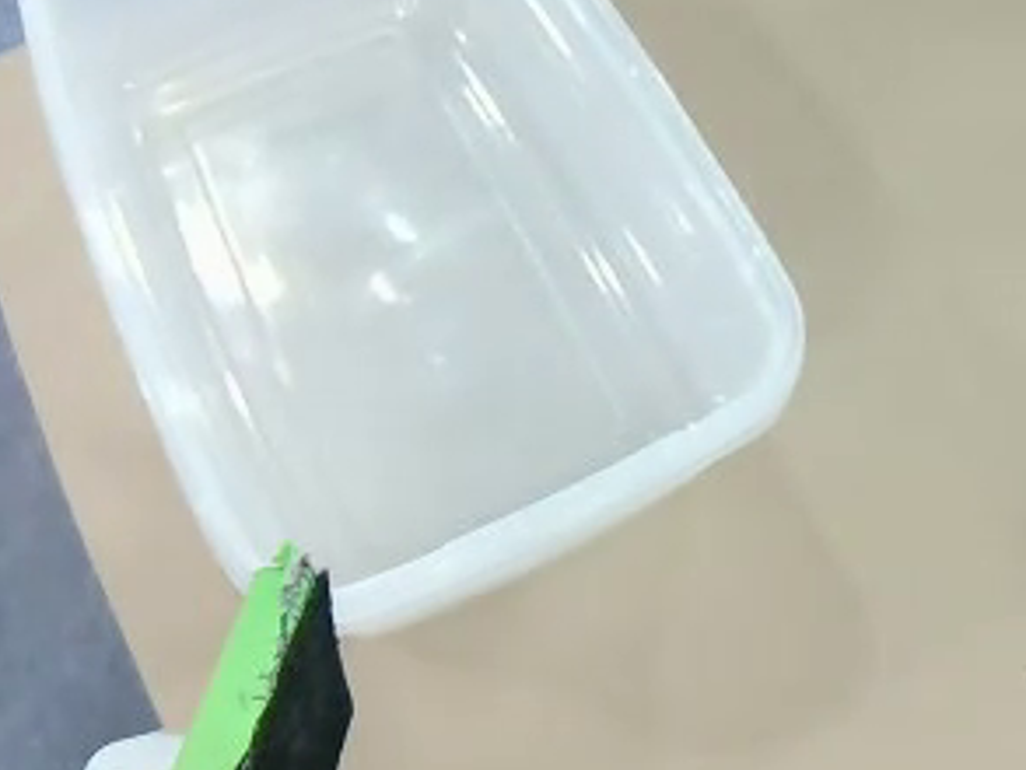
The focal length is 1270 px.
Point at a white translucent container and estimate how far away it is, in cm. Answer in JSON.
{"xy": [453, 299], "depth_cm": 53.3}
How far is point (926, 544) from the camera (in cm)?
51.4
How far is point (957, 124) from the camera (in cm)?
62.7
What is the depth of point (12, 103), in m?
0.568
